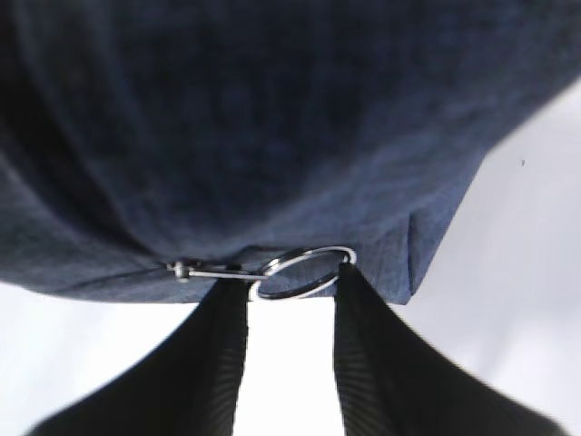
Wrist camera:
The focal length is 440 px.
(1) How far do you reckon point column 216, row 416 is from point column 485, row 249? In centimetres, please.
Solution: 13.7 centimetres.
(2) So how far away from us is point column 216, row 416 in this picture? In centimetres, please.
Solution: 7.8 centimetres.
(3) From this vantage point, how far off is point column 523, row 398? In centimetres, please.
Solution: 16.3 centimetres.
(4) how far apart point column 563, row 139 and point column 359, row 382
In centimetres, please.
Solution: 15.1 centimetres.
(5) What's the distance from my viewpoint to point column 473, row 393? In centimetres, please.
Solution: 6.5 centimetres.
(6) Which of point column 563, row 139 and point column 359, row 382 is at the greater distance from the camera?
Solution: Point column 563, row 139.
